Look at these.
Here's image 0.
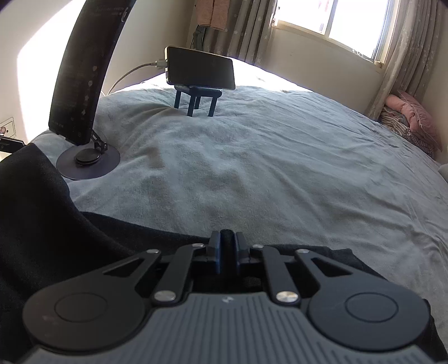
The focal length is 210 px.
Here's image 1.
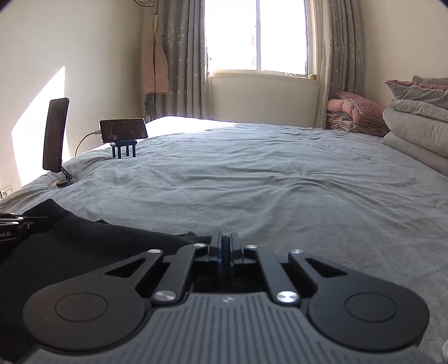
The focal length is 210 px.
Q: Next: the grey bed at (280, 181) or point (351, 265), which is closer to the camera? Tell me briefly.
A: The nearer one is point (351, 265).
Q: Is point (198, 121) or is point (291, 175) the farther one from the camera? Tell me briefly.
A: It's point (198, 121).
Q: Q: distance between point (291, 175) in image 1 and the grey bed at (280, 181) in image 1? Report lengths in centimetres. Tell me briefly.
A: Around 5.4 centimeters.
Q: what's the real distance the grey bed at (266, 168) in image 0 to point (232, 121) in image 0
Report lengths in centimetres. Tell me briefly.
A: Roughly 15.0 centimeters.
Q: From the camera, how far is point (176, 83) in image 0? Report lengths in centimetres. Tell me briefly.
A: Roughly 31.8 centimeters from the viewpoint.
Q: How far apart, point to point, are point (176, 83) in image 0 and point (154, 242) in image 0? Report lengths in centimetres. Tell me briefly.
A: Straight line: 28.7 centimeters.
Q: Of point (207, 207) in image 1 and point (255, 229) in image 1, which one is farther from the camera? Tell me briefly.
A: Point (207, 207) in image 1 lies farther out.
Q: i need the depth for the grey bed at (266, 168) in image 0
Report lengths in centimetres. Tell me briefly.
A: It's about 26.6 centimeters away.
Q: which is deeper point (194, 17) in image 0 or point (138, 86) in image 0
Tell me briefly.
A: Farther: point (194, 17) in image 0
